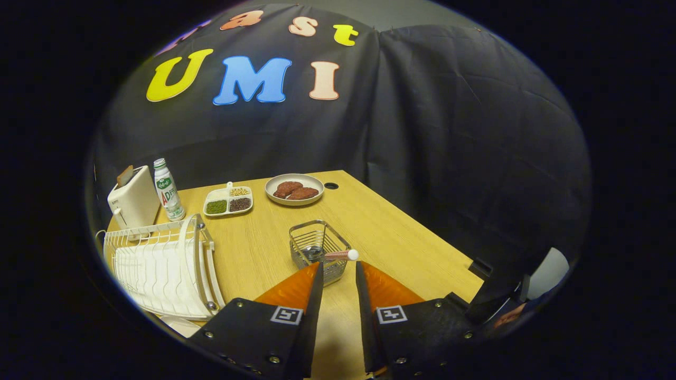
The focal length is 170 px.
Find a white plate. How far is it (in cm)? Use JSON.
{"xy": [310, 182], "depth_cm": 64.0}
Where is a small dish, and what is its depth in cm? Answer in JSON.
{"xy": [222, 194], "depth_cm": 47.7}
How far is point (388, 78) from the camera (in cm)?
77.8
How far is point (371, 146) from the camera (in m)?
0.99
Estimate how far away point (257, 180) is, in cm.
63.6
